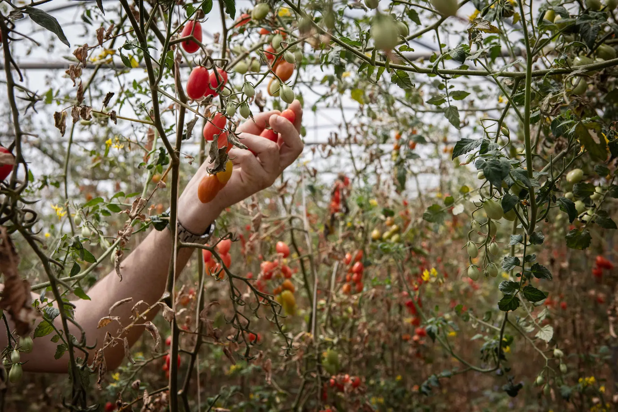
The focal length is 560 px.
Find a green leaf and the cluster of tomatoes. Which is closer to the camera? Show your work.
Green leaf: at (47, 22), depth ≈ 57.0 cm
Cluster of tomatoes: at (353, 272), depth ≈ 141.7 cm
Compare the depths: 57.0 < 141.7
Closer to the camera: green leaf
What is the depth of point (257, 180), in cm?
81.6
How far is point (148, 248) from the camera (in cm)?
90.9
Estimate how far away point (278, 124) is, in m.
0.783
